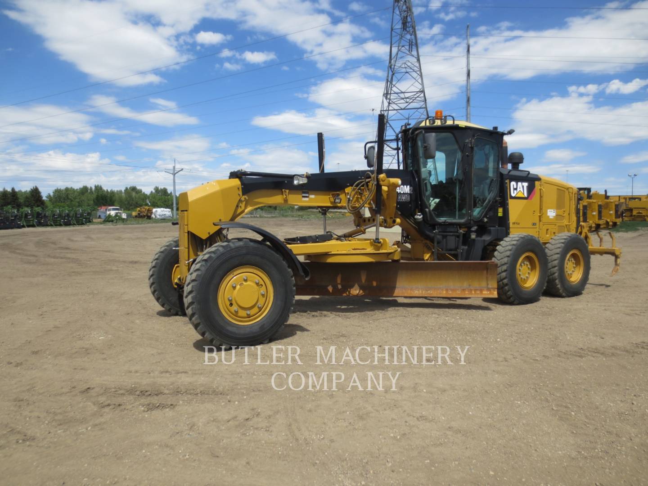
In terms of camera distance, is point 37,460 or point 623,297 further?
point 623,297

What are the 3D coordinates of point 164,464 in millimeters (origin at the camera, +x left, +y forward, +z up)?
(948, 2746, -1317)

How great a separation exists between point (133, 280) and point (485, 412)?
862 cm

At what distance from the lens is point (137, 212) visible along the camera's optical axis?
54.3 meters

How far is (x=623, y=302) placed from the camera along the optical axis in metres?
7.44

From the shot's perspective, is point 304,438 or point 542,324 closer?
point 304,438

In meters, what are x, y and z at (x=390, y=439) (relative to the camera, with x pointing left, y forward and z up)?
(-0.44, 3.03, -1.29)

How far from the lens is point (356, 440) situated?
119 inches

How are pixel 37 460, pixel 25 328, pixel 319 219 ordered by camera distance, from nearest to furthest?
pixel 37 460, pixel 25 328, pixel 319 219

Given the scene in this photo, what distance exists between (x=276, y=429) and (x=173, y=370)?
1.50m

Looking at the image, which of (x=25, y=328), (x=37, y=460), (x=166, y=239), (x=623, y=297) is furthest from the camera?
(x=166, y=239)

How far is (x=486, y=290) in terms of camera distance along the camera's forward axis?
22.6 feet

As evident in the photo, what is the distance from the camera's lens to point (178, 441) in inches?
118

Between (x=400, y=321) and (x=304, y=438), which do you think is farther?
(x=400, y=321)

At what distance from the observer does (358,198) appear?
6645 mm

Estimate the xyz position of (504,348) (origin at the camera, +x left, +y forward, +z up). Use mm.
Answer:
(-1914, 4910, -1126)

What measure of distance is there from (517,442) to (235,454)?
5.93 ft

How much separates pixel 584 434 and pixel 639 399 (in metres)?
0.93

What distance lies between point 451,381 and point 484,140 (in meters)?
4.93

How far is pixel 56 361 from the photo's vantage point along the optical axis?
453cm

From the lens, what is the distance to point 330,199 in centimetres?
665

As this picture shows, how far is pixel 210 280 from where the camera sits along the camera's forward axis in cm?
459

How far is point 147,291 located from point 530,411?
7013 millimetres
